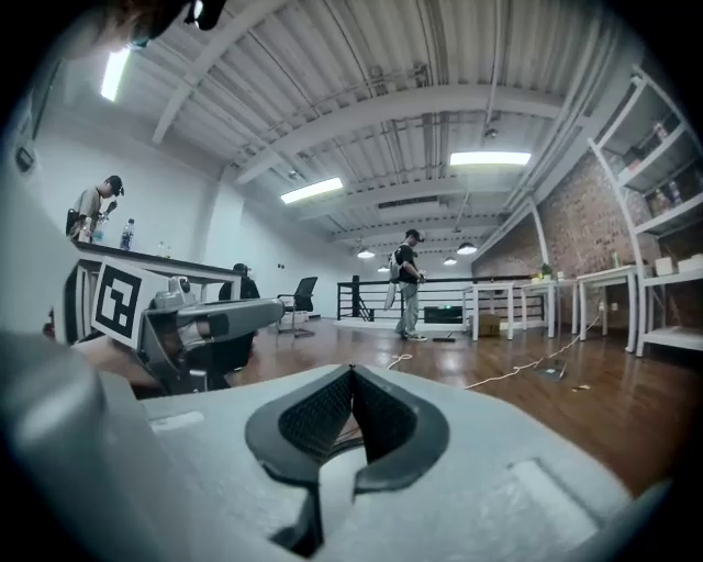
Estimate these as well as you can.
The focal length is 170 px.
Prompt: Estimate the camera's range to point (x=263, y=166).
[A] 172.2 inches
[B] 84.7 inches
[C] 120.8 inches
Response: [B]

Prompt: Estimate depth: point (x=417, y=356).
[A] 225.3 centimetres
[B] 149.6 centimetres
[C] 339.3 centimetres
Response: [B]

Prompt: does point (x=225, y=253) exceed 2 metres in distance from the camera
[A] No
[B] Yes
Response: [B]

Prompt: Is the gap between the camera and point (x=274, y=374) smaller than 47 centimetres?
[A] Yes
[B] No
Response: [B]

